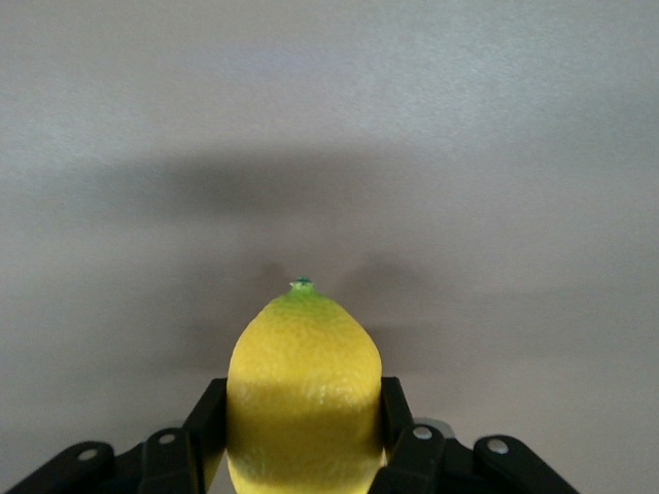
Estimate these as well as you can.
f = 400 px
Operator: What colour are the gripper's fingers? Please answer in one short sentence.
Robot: The gripper's fingers are black.
Operator: Does the gap between the lens and the lemon at pixel (x=304, y=382) exceed 210 mm? Return a boolean.
Robot: false
Operator: Hey, which is nearer the camera, pixel (x=245, y=256) or pixel (x=483, y=474)?
Robot: pixel (x=483, y=474)
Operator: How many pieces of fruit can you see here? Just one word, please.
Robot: One
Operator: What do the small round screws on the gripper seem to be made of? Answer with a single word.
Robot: Metal
